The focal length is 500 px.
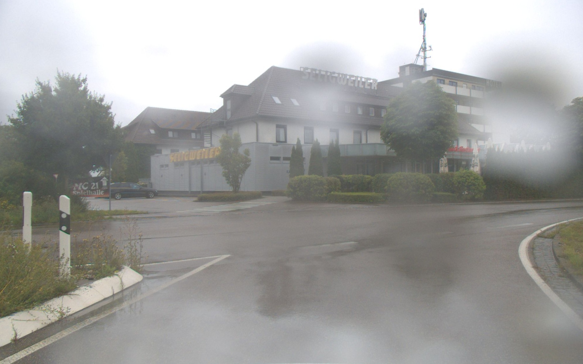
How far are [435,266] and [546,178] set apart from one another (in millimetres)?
25403

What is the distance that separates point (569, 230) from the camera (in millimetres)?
11302

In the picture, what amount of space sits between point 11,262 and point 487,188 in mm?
27464

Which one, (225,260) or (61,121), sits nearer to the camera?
(225,260)

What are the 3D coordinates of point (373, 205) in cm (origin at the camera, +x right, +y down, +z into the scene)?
(416, 114, 2539)

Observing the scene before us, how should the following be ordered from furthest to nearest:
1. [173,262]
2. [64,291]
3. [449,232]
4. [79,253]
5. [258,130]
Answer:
[258,130] > [449,232] > [173,262] > [79,253] > [64,291]

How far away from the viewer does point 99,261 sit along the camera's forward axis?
7.19 m

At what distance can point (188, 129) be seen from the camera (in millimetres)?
74477

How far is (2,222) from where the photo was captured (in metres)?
5.81

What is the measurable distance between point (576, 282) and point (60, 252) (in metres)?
7.12

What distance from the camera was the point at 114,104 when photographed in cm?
2572

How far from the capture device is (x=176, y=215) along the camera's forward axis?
21.3 m

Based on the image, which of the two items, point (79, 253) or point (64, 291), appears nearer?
point (64, 291)

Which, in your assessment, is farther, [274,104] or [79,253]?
[274,104]

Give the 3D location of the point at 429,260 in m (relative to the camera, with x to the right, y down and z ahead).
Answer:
(2.41, 1.31, 8.79)

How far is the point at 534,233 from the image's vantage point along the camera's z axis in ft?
38.8

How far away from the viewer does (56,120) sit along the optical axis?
72.0ft

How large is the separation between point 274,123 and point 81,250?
125ft

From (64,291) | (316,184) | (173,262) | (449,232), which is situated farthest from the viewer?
(316,184)

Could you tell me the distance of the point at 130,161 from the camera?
58544 mm

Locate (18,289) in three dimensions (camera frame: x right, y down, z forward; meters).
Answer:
(-2.92, 1.10, 5.40)

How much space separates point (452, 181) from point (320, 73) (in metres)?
25.6

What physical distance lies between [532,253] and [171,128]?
221 ft
